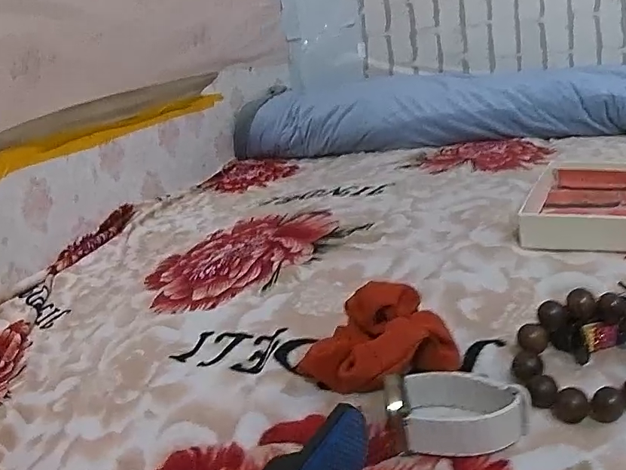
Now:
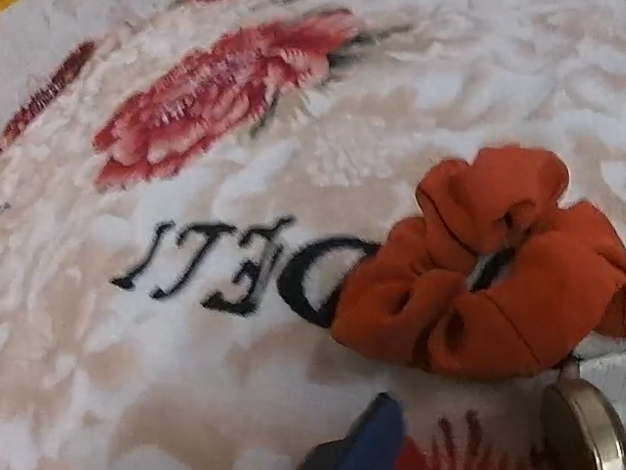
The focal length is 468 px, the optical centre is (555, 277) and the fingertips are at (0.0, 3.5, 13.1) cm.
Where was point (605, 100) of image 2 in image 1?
[473, 264]
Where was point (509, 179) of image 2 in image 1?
[382, 296]
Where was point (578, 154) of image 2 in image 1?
[445, 294]
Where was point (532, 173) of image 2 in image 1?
[394, 293]
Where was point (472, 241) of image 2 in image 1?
[366, 327]
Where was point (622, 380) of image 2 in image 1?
[431, 387]
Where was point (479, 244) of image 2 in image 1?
[368, 327]
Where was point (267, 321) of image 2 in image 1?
[265, 371]
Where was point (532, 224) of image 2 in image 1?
[393, 316]
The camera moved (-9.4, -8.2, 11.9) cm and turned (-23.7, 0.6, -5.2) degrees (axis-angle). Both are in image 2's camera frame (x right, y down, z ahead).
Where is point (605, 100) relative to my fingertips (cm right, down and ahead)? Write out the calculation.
Match in image 1: (473, 264)
Lens distortion: small
Without the rotation = (473, 264) rotated by (23.7, -0.6, 5.2) degrees = (470, 47)
Disparity in x = 470 − 605 = -135 px
Pixels from centre = 470 − 555 = -85 px
Depth = (focal length × move right − pixels from centre × move ahead) ÷ disparity = (468 × (-9.4) − (-85) × 11.9) ÷ (-135) = (-4399.2 − (-1011.5)) ÷ (-135) = -3387.7 ÷ (-135) = 25.1 cm
Right of the camera ≈ 2.8 cm
Down from the camera ≈ -10.0 cm
Offset = (right, down, depth) − fingertips = (2.8, -10.0, 25.1) − (0.0, 3.5, 13.1) = (2.8, -13.5, 12.0) cm
Between the fingers? no
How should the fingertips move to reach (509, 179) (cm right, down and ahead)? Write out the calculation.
Match in image 1: (382, 296)
Lens distortion: too large to triangulate
Depth by eye ≈ 14.0 cm
Right of the camera = (x − centre x) × depth ÷ focal length = (509 − 555) × 14.0 ÷ 468 = -1.4 cm
Down from the camera = (y − centre y) × depth ÷ focal length = (179 − 277) × 14.0 ÷ 468 = -2.9 cm
Offset = (right, down, depth) − fingertips = (-1.4, -2.9, 14.0) − (0.0, 3.5, 13.1) = (-1.4, -6.4, 0.9) cm
Between the fingers? no
